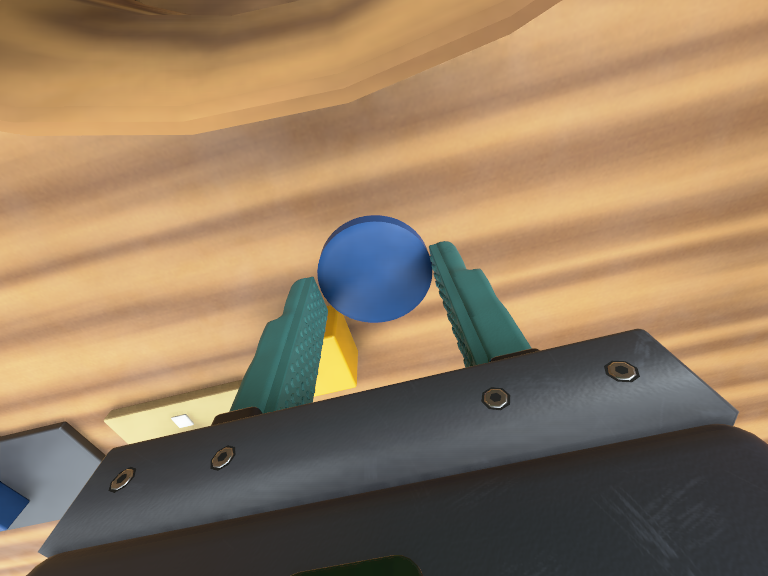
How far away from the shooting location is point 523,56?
0.585 ft

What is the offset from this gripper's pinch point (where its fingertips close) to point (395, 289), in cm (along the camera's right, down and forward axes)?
(0.9, 0.5, 0.2)

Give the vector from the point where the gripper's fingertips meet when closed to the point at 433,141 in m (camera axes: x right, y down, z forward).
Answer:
(0.033, -0.082, 0.045)

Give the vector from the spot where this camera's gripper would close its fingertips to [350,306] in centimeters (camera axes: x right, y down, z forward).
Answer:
(-1.2, 1.3, 0.6)

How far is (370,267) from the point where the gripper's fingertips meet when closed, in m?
0.007

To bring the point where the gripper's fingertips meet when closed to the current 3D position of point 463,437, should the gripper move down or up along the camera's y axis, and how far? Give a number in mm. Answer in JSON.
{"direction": "down", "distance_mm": 27}

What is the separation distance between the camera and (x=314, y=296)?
0.144m

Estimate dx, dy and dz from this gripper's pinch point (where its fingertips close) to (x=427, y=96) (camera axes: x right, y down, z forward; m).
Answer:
(0.028, -0.102, 0.033)

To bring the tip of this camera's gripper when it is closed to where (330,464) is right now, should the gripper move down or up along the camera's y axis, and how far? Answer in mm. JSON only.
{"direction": "down", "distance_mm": 33}

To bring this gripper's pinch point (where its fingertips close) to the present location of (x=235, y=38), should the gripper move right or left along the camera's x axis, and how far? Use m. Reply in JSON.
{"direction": "left", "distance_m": 0.036}

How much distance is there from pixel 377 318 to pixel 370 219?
48mm

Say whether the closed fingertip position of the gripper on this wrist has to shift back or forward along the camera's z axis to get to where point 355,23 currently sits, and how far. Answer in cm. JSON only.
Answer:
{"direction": "back", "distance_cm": 7.1}

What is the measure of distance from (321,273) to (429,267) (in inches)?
1.89

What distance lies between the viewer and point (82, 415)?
0.302 metres

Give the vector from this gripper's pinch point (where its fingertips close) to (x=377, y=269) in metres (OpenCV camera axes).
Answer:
(0.001, -0.004, -0.004)

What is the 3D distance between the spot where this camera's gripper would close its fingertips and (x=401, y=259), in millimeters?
15

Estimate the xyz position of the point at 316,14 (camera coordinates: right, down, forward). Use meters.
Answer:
(-0.018, -0.075, 0.092)

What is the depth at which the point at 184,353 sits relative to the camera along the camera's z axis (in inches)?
10.66

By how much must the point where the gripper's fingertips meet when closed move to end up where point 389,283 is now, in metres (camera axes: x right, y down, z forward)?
(0.006, 0.002, 0.000)

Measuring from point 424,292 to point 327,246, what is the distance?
0.161ft
